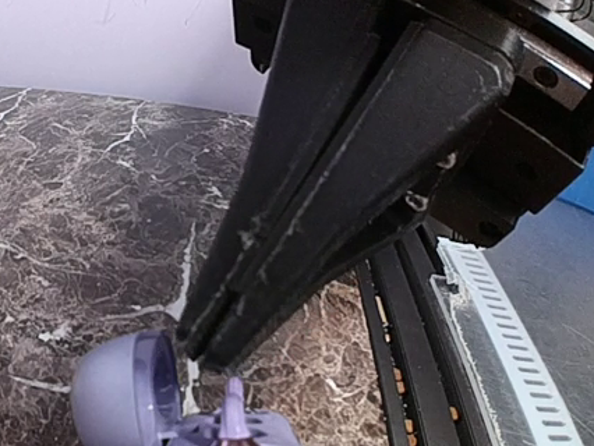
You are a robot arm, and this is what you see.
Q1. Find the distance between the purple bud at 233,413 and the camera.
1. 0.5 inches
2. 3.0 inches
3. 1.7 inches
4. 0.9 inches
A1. 2. 3.0 inches

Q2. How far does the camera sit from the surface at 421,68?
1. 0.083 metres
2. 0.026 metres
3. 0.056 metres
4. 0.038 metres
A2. 1. 0.083 metres

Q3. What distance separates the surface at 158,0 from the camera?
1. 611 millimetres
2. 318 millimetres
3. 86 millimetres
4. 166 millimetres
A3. 1. 611 millimetres

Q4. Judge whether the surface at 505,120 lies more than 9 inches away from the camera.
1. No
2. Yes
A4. 1. No

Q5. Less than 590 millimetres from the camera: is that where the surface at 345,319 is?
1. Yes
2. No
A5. 1. Yes

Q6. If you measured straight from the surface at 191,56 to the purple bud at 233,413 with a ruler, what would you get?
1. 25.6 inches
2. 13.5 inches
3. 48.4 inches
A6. 1. 25.6 inches

